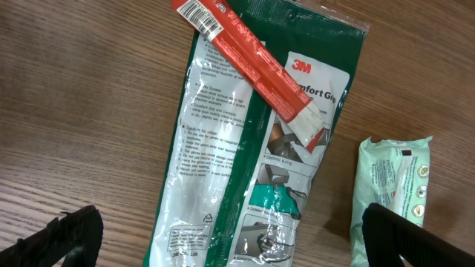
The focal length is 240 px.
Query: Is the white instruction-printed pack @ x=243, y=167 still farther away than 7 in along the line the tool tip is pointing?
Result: No
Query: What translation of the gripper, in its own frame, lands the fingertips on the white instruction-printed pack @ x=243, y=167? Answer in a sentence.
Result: The hand-frame displacement from the fingertips to the white instruction-printed pack @ x=243, y=167 is 0.2 in to the right, 1.6 in down and 3.8 in forward.
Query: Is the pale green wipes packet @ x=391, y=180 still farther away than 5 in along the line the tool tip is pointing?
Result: No
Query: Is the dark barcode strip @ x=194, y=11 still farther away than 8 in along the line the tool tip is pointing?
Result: No
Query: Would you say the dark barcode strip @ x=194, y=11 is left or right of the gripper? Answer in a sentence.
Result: With respect to the fingers, the dark barcode strip @ x=194, y=11 is located on the left.
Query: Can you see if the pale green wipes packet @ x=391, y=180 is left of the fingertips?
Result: No
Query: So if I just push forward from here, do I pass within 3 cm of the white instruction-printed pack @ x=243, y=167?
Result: No
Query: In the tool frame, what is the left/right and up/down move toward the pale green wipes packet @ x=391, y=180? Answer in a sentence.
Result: In the end effector's frame, pointing the fingers straight at the pale green wipes packet @ x=391, y=180 calls for a shift of 5.2 in to the right and 2.2 in down.
